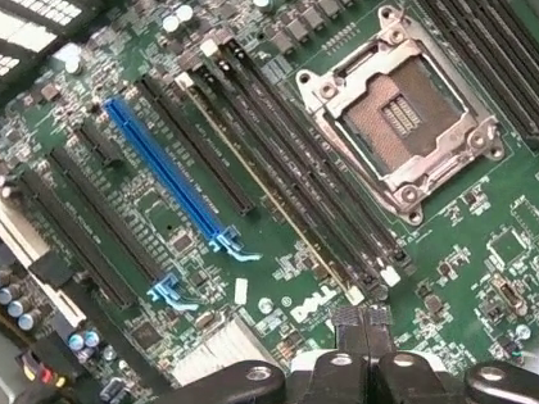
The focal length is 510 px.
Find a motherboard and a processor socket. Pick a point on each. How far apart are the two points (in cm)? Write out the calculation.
Motherboard: pixel (321, 116), depth ≈ 27.1 cm
Processor socket: pixel (395, 109), depth ≈ 27.1 cm
Offset in the image plane ≈ 4.0 cm
Depth offset = 27.1 - 27.1 = 0.0 cm
Distance = √(offset in the image plane² + depth offset²) = √(4.0² + 0.0²) = 4.0 cm
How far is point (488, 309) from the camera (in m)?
0.27
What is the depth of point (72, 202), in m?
0.27
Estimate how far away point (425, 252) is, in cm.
27.5
